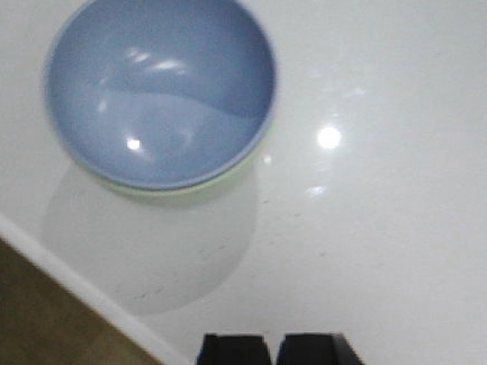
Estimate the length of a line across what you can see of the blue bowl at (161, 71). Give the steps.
Actual size ≈ 13.4 cm
Edge pixels: (46, 84), (274, 84)
Size in pixels = 274 - 46 = 228 px
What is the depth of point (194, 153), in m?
0.37
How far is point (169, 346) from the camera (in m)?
0.34
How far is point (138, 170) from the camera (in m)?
0.36
